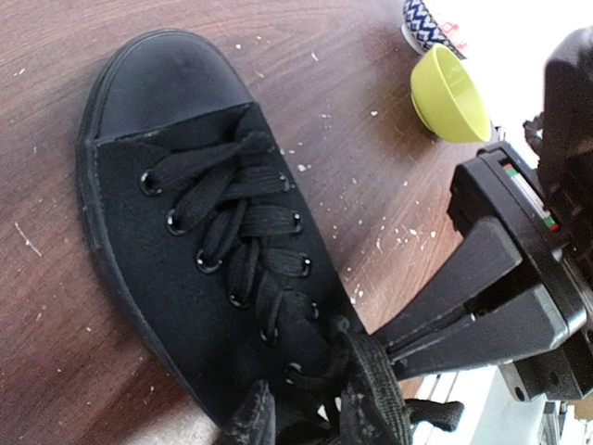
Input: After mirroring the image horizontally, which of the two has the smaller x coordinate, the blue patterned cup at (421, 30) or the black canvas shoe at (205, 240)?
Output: the blue patterned cup
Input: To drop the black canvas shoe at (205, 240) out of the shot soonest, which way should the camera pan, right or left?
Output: right
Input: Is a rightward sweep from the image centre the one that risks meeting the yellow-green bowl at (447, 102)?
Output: yes
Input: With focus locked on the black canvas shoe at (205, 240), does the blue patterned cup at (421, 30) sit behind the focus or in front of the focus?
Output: behind the focus
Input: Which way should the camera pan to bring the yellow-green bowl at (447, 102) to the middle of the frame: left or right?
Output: right
